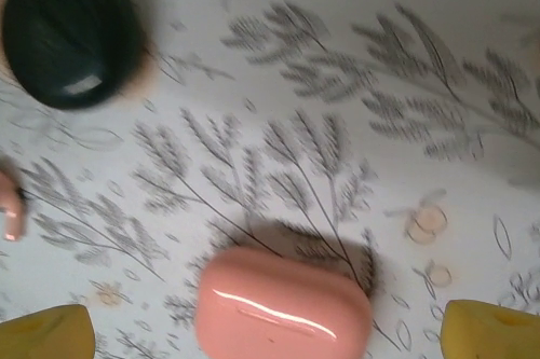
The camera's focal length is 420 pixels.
To get to the disc located at (70, 33), does the salmon-pink charging case located at (283, 319) need to travel up or down in the frame?
up
which direction does the disc located at (70, 33) need to be dragged to reach the salmon-pink charging case located at (283, 319), right or left?
right
Does 150 mm of forward motion undershoot the disc located at (70, 33), in terms of where the gripper's fingertips end up?
no
